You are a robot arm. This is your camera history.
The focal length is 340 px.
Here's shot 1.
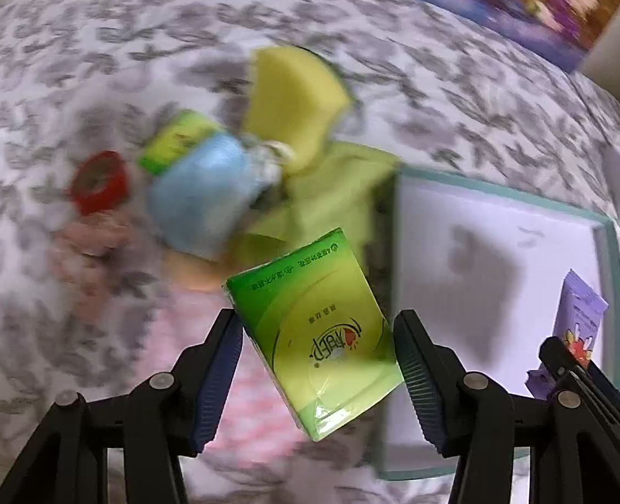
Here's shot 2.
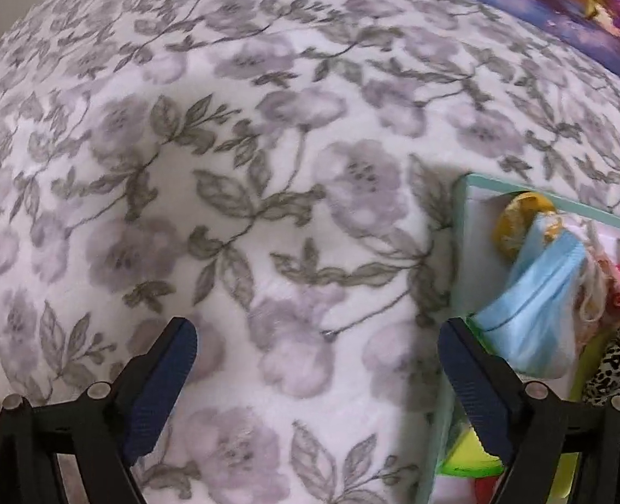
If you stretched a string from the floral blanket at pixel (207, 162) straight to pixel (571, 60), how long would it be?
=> 46.3 centimetres.
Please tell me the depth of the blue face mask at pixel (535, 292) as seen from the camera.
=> 14.1 centimetres.
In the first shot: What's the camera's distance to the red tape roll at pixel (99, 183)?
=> 22.7 centimetres.
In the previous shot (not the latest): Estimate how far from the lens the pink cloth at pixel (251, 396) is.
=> 21.7 centimetres.
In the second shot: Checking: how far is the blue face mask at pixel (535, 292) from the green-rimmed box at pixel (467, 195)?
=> 7.6 centimetres.
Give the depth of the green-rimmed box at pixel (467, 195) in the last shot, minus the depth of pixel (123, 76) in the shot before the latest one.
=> -6.9 centimetres.
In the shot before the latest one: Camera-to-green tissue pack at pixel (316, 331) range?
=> 10.6 centimetres.
